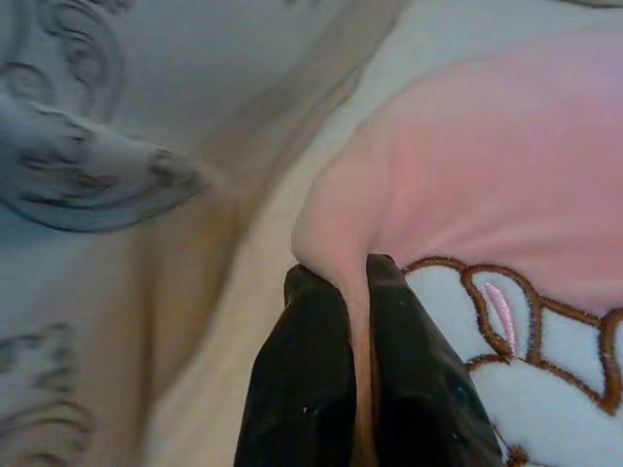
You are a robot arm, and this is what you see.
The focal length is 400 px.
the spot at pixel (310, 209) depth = 3.8 inches
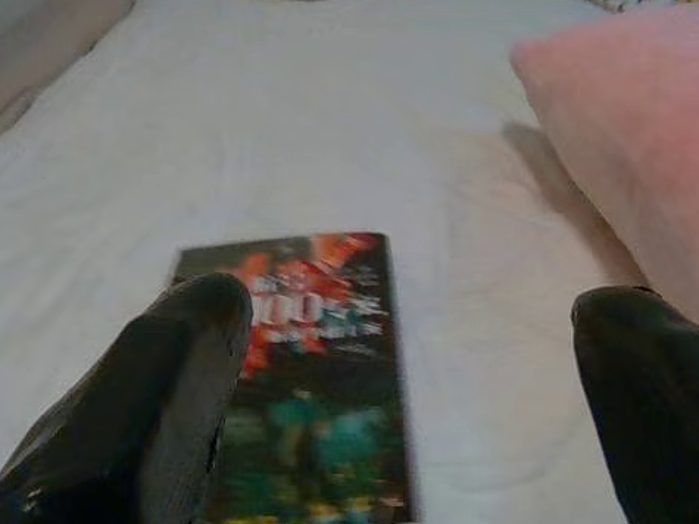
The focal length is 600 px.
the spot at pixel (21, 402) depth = 13.3 inches
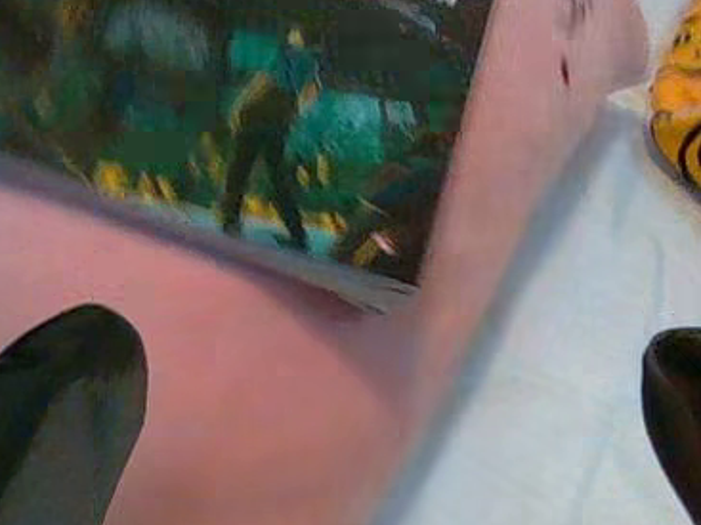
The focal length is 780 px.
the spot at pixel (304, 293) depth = 7.6 inches
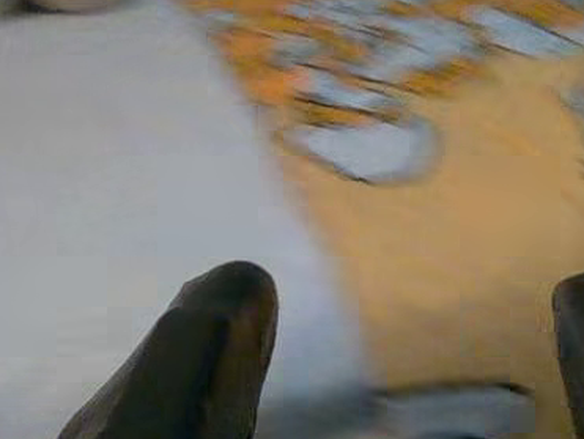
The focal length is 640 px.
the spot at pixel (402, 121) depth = 24.4 inches
